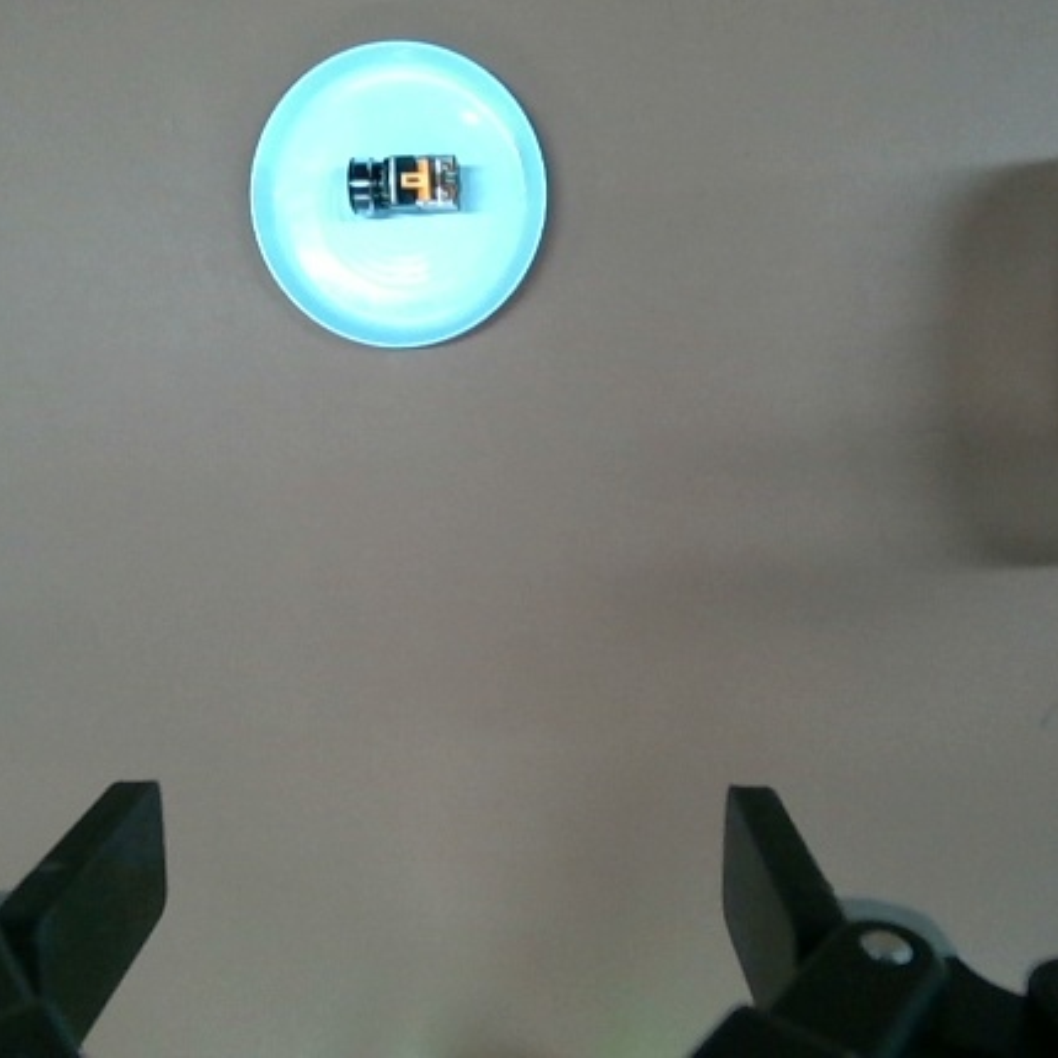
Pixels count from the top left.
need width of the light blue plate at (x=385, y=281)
Something like 18.4 centimeters.
